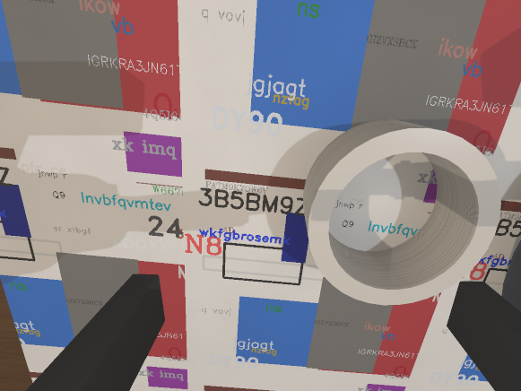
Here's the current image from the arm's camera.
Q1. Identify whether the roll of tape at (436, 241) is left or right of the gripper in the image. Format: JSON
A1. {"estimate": "right"}

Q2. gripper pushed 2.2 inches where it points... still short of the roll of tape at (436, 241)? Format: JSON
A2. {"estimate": true}

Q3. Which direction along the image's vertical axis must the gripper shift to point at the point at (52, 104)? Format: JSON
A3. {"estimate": "up"}

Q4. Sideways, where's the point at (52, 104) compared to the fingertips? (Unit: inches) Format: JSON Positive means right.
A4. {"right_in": -5.4}

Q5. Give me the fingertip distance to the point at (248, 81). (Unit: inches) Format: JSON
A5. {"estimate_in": 5.6}

